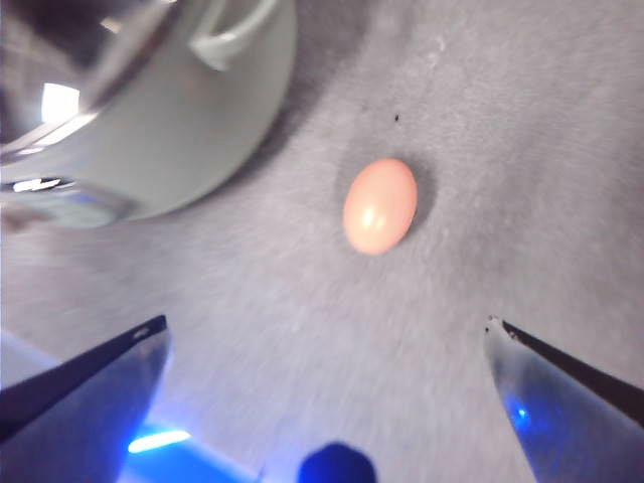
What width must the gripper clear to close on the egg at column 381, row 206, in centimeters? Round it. 4
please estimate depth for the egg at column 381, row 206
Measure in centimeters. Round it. 27
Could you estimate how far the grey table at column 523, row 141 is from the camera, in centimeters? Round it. 29
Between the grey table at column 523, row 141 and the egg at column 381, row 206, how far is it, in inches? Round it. 4
